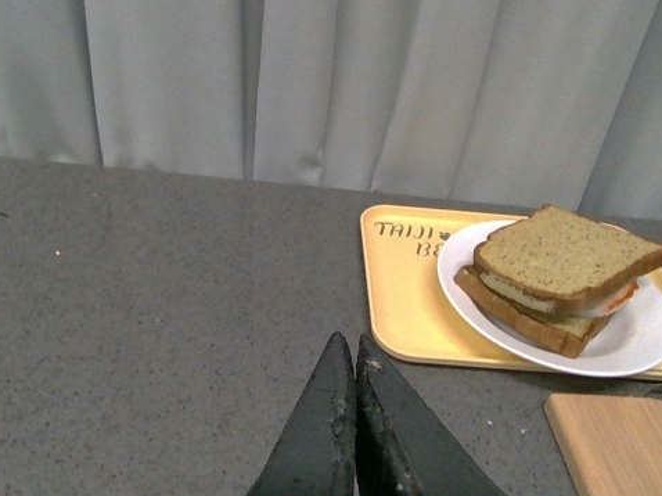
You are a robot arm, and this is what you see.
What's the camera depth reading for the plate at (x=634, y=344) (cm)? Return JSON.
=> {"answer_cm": 47.5}
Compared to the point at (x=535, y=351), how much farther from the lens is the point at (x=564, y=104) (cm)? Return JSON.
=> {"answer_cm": 17.0}
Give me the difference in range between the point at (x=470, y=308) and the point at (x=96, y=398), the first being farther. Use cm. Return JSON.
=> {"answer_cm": 9.2}
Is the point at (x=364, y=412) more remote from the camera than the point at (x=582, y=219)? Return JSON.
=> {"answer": false}
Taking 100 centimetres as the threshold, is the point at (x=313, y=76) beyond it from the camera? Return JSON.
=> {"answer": false}
